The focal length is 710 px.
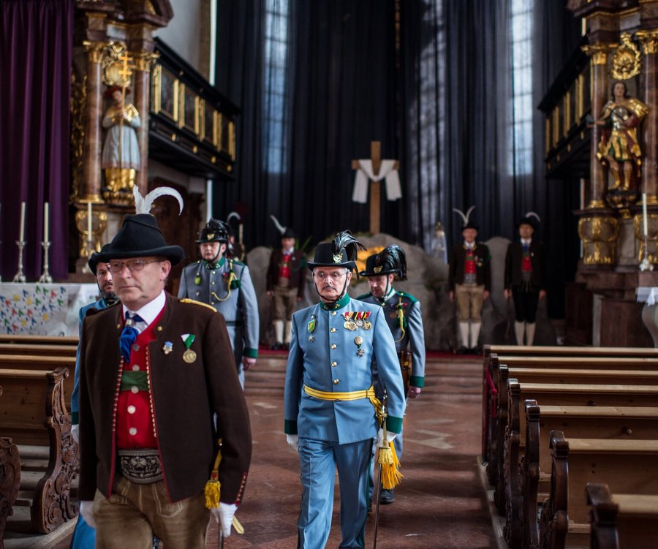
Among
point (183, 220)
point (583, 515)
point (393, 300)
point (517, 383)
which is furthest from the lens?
point (183, 220)

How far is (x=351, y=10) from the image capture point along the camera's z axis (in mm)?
15430

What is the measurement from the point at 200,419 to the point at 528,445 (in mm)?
1581

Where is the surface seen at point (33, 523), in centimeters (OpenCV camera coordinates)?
(-154, 130, 368)

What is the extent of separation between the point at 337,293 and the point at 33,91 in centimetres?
711

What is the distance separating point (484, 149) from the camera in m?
14.6

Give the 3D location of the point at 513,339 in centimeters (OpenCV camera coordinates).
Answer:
(284, 100, 1085)

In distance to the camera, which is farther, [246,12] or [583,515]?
[246,12]

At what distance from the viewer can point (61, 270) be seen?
875cm

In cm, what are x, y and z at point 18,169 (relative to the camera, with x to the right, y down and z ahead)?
(-383, -130, 872)

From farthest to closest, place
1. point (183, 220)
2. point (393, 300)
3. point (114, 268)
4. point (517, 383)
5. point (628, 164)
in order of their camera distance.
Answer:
point (183, 220)
point (628, 164)
point (393, 300)
point (517, 383)
point (114, 268)

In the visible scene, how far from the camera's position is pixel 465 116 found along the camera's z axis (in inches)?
584

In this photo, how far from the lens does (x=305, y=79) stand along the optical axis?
1540 cm

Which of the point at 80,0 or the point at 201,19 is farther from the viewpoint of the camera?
the point at 201,19

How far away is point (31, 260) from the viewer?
8.66 m

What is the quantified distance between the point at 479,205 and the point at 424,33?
3.94 m

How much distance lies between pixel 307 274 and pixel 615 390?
24.7ft

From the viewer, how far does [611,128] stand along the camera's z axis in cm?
863

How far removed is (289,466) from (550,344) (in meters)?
6.54

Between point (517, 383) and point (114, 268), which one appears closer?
point (114, 268)

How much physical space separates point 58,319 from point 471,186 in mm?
9564

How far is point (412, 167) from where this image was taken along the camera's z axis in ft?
49.4

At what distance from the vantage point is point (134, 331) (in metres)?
2.11
